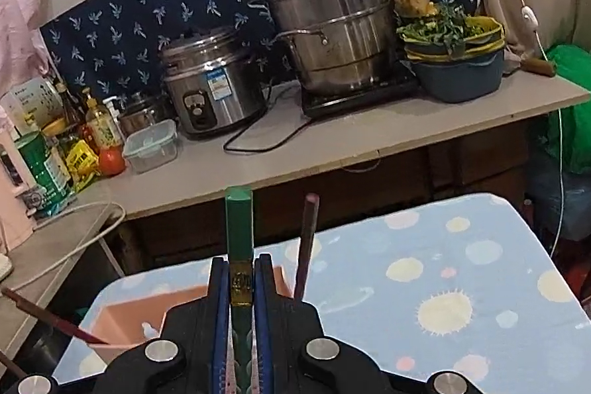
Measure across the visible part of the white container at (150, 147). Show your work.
Physical size ≈ 14.4 cm
Edges: (125, 157), (177, 137)
Size in pixels = sqrt((177 - 125)^2 + (157 - 137)^2) = 56 px
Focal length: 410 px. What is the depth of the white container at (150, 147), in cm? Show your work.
Depth = focal length * physical size / size in pixels = 410 * 14.4 / 56 = 105.4 cm
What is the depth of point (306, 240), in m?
0.254
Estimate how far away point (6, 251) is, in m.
0.800
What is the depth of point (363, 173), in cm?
86.8
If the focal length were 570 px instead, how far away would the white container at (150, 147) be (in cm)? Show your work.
Depth = focal length * physical size / size in pixels = 570 * 14.4 / 56 = 146.6 cm
